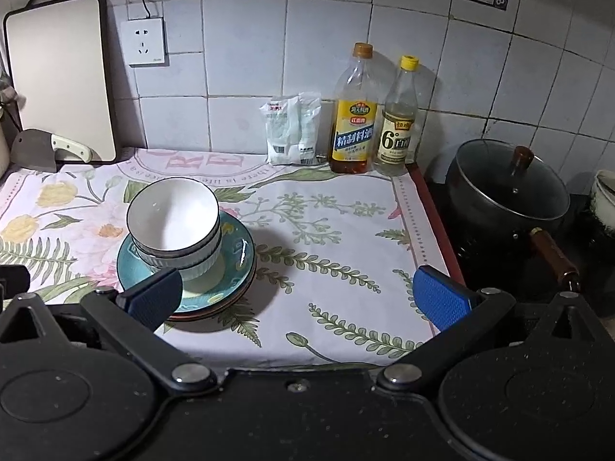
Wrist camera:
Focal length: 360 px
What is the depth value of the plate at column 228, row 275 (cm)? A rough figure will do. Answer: 48 centimeters.
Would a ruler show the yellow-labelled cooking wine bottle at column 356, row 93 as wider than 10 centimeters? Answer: No.
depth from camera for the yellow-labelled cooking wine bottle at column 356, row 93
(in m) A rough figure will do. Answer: 0.62 meters.
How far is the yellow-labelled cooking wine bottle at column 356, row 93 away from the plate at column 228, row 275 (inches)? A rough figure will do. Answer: 15 inches.
